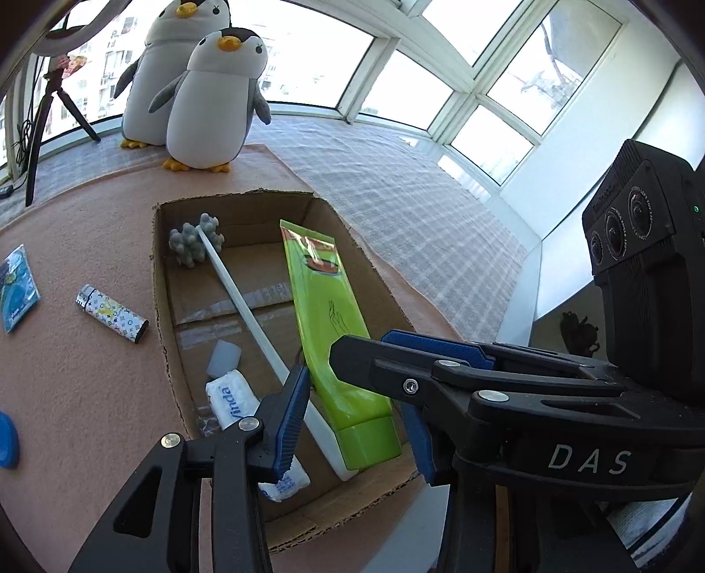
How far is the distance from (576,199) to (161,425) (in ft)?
5.019

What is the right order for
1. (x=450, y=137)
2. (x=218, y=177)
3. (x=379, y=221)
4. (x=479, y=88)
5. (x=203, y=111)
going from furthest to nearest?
(x=450, y=137) > (x=479, y=88) > (x=379, y=221) > (x=218, y=177) > (x=203, y=111)

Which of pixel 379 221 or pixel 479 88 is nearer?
pixel 379 221

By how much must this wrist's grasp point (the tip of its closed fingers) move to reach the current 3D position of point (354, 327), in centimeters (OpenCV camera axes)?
(0.0, -2.1, 1.1)

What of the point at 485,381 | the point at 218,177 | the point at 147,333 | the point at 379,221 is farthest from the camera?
the point at 379,221

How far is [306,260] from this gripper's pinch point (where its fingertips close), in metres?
0.069

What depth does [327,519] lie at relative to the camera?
11.6 cm

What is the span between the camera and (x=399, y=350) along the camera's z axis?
0.305 feet

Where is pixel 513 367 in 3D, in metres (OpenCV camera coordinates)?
(0.075, 0.031, 0.108)

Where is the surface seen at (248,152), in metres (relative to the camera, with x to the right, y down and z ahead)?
(-0.179, -0.251, 0.385)

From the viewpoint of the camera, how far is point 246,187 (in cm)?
32.8

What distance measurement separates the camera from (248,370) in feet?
0.644

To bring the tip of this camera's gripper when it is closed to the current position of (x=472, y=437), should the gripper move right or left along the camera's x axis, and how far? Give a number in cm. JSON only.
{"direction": "right", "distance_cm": 2.6}

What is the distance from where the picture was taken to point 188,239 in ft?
0.608

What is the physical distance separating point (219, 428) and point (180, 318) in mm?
93

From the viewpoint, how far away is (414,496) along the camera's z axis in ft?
0.621

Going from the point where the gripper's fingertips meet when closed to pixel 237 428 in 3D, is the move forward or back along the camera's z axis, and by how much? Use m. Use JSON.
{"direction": "back", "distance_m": 0.056}

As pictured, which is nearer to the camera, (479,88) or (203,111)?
(203,111)

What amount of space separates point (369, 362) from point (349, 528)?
0.162 m

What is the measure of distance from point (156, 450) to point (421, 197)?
2.043 ft

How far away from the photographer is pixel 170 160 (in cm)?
28.1

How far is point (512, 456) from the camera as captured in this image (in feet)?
0.146

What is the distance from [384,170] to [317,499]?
617 mm

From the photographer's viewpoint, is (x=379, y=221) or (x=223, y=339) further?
(x=379, y=221)

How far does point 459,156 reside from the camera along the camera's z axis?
1196 mm

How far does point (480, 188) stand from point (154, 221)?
3.687ft

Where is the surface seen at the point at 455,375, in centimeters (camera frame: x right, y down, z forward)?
(2.8, 2.1, 6.9)
